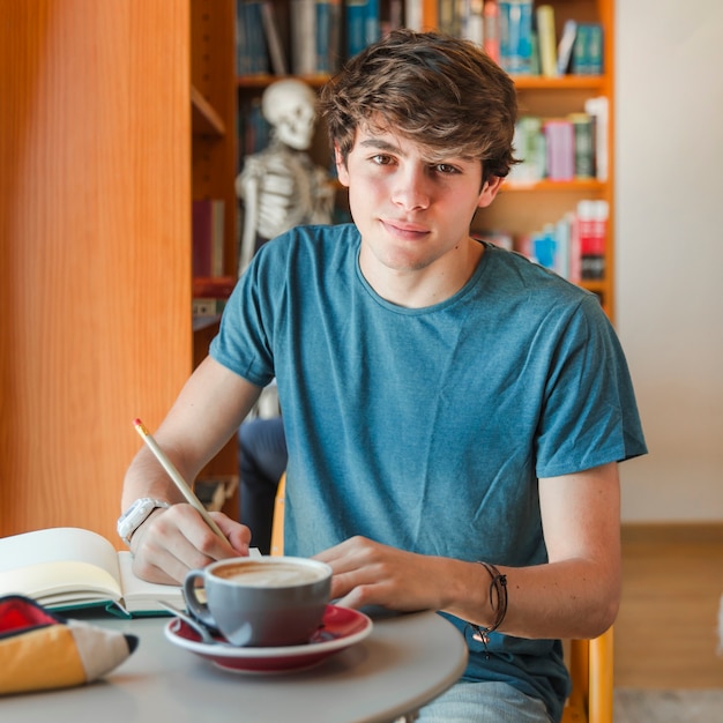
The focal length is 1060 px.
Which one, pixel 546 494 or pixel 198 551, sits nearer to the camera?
pixel 198 551

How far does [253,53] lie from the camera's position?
4457 millimetres

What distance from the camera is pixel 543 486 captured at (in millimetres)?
1230

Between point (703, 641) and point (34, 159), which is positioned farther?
point (703, 641)

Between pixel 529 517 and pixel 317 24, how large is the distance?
3557 millimetres

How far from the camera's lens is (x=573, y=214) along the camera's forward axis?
4613 millimetres

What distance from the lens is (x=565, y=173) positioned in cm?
446

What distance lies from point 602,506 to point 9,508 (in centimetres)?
106

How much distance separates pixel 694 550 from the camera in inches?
176

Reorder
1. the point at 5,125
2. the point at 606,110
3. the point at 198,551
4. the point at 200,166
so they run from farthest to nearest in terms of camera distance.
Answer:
the point at 606,110
the point at 200,166
the point at 5,125
the point at 198,551

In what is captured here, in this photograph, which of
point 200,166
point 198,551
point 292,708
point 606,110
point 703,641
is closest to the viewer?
point 292,708

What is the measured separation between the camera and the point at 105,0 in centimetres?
174

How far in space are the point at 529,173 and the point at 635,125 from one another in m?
0.52

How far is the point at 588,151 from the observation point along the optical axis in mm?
4492

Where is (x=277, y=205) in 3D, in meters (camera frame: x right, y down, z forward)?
(-0.33, -0.61, 4.16)

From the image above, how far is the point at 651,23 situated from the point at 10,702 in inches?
173

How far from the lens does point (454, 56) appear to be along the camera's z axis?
127 centimetres

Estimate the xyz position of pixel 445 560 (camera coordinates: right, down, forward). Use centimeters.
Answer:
(7, 18, 95)

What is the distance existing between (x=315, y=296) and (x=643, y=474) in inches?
140

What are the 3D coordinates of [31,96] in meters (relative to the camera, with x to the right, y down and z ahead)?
(-0.54, -0.43, 1.73)

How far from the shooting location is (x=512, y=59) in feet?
14.6

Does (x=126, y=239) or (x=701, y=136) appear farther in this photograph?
(x=701, y=136)

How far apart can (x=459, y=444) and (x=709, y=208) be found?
3.61 m
